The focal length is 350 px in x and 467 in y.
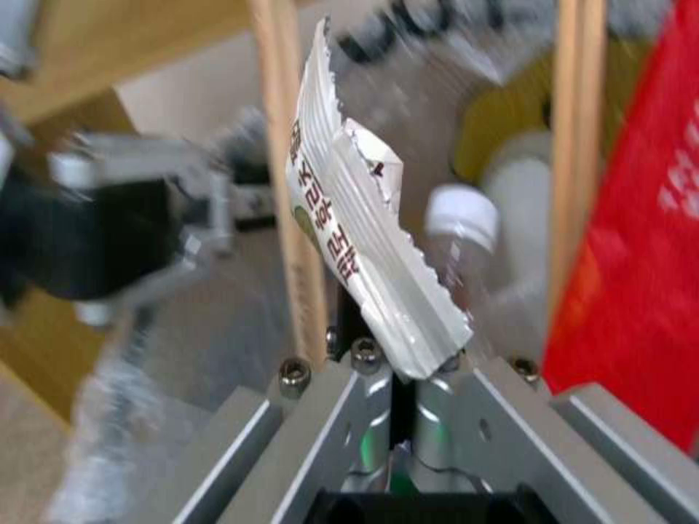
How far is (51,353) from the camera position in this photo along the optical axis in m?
0.485

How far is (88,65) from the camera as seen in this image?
26.6 centimetres

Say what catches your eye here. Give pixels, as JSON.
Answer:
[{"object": "small bottle", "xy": [473, 219]}, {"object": "red bag", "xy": [641, 241]}, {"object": "torn white wrapper", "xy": [364, 241]}]

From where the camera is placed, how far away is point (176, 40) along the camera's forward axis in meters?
0.258

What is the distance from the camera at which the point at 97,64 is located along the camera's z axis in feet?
0.870

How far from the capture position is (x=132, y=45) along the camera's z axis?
25.8 cm
